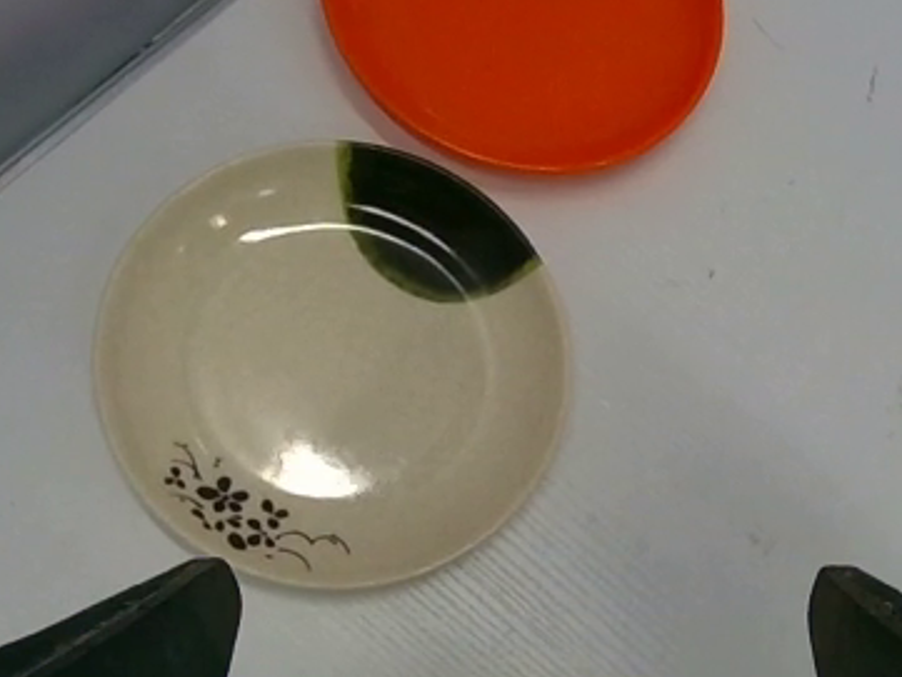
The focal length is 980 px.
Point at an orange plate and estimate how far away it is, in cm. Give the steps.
Position in the image: (523, 3)
Endpoints: (326, 13), (723, 13)
Span in pixels = 723 - 326 = 397 px
Actual span: about 15.0 cm
Depth = focal length * actual span / span in pixels = 980 * 15.0 / 397 = 37.0 cm
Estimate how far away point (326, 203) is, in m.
0.33
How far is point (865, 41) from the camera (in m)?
0.40
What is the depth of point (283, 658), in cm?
30.7
